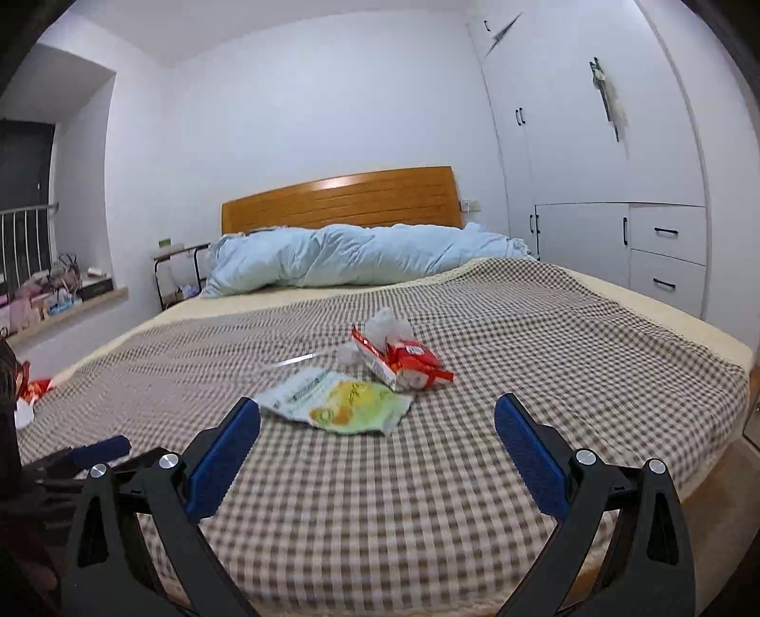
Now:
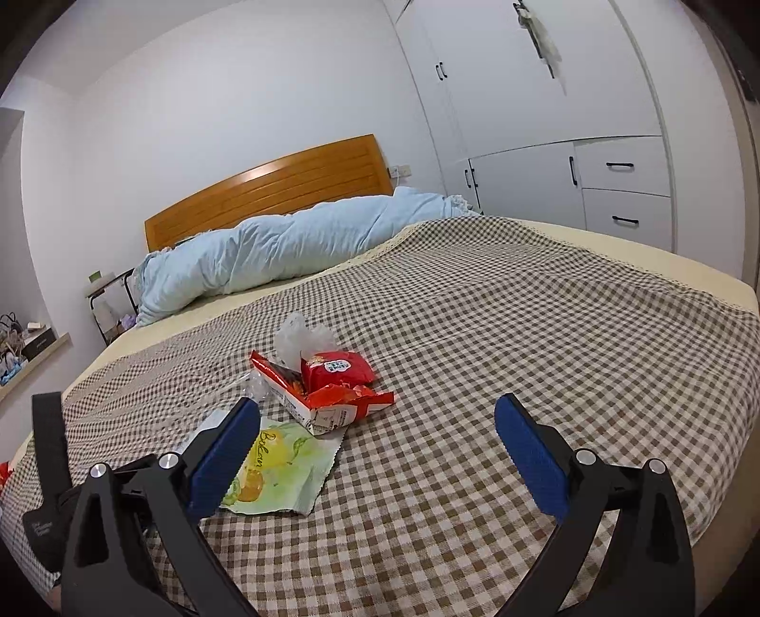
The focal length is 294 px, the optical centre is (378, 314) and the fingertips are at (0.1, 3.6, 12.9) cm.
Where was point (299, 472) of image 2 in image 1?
[382, 410]
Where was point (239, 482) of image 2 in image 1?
[332, 412]
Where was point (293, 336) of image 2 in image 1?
[383, 323]
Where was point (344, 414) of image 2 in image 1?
[418, 380]
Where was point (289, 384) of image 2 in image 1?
[378, 355]
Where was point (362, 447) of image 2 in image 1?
[428, 403]
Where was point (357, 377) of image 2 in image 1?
[428, 361]
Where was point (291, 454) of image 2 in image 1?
[378, 398]
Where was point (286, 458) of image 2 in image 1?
[373, 400]
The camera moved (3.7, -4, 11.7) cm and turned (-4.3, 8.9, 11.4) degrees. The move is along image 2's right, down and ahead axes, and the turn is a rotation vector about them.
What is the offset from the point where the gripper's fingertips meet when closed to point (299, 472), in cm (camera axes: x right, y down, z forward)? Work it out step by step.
Same point in image 1: (382, 410)
Lens distortion: too large to triangulate
Depth ≈ 20.1 cm
Right of the camera ≈ -6.2 cm
Down from the camera ≈ 12.5 cm
Offset = (right, down, depth) - fingertips = (-6.2, 12.5, 20.1) - (0.1, 3.6, 12.9) = (-6.3, 8.9, 7.2) cm
Is that point where the fingertips would close? no
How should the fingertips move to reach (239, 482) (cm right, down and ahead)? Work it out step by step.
Same point in image 1: (332, 412)
Lens distortion: too large to triangulate
Depth ≈ 19.3 cm
Right of the camera ≈ -11.5 cm
Down from the camera ≈ 13.9 cm
Offset = (right, down, depth) - fingertips = (-11.5, 13.9, 19.3) - (0.1, 3.6, 12.9) = (-11.6, 10.3, 6.4) cm
Is that point where the fingertips would close? no
